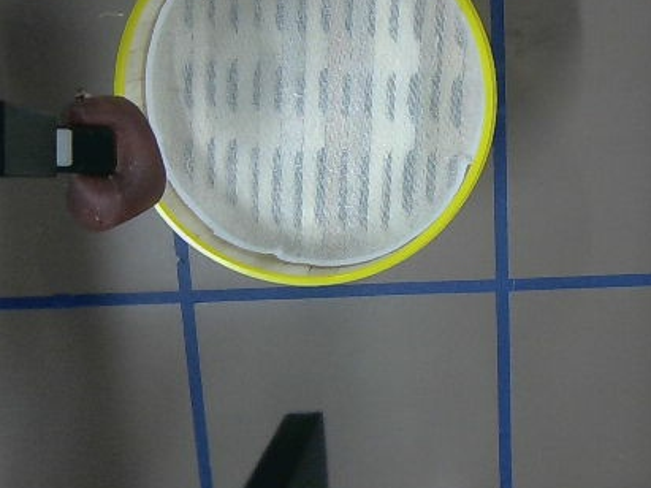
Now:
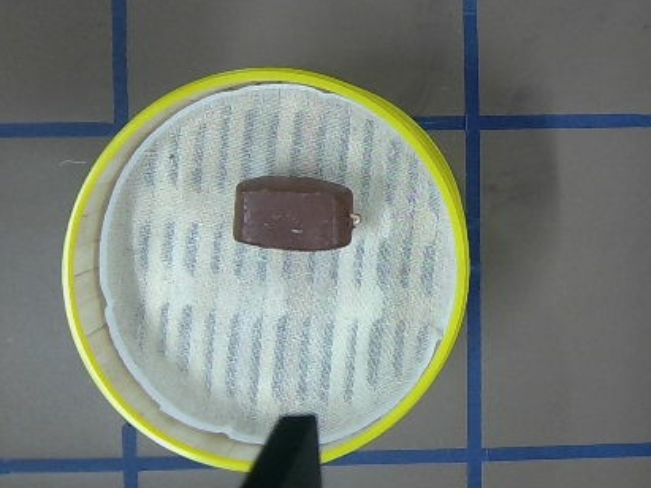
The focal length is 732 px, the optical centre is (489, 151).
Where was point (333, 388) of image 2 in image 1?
[371, 214]
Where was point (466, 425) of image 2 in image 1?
[494, 258]
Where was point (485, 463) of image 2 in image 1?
[512, 292]
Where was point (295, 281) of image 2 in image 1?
[331, 114]
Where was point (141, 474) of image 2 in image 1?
[196, 306]
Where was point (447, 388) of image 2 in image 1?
[475, 224]
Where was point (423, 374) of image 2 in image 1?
[455, 196]
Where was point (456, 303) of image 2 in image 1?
[484, 130]
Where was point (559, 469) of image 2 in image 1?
[582, 297]
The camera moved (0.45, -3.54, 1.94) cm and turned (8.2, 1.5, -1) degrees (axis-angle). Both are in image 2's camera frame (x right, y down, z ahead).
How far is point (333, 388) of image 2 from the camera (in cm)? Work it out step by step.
Match in image 1: (371, 214)
Lens distortion: small
Corrected for the turn = (371, 214) rotated by (-8.2, -1.5, 1) degrees = (346, 320)
Disparity in y = 320 − 388 = -68 px
Pixels from centre = 320 − 151 = 169 px
Depth = (focal length × move down − pixels from centre × move ahead) / disparity = (732 × (-3.54) − 169 × 1.94) / (-68) = (-2591.28 − 327.86) / (-68) = -2919.14 / (-68) = 42.9 cm
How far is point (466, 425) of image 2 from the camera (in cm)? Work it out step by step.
Match in image 1: (494, 258)
Lens distortion: small
Corrected for the turn = (494, 258) rotated by (-8.2, -1.5, 1) degrees = (472, 368)
Disparity in y = 368 − 425 = -57 px
Pixels from centre = 368 − 151 = 217 px
Depth = (focal length × move down − pixels from centre × move ahead) / disparity = (732 × (-3.54) − 217 × 1.94) / (-57) = (-2591.28 − 420.98) / (-57) = -3012.26 / (-57) = 52.8 cm
